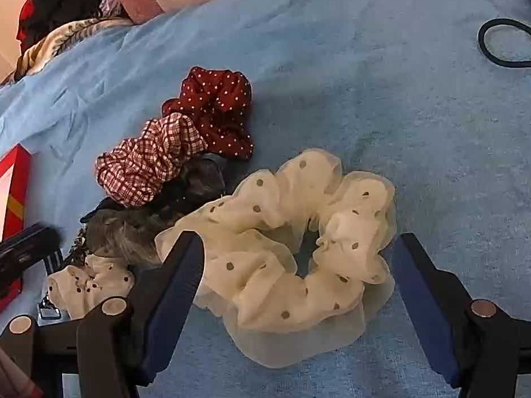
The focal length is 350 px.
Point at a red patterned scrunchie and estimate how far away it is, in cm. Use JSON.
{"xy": [216, 100], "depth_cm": 24.9}
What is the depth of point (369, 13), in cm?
31.9
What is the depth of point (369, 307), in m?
0.165
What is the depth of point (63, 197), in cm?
32.7
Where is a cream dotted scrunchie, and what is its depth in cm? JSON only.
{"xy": [282, 319], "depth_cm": 15.4}
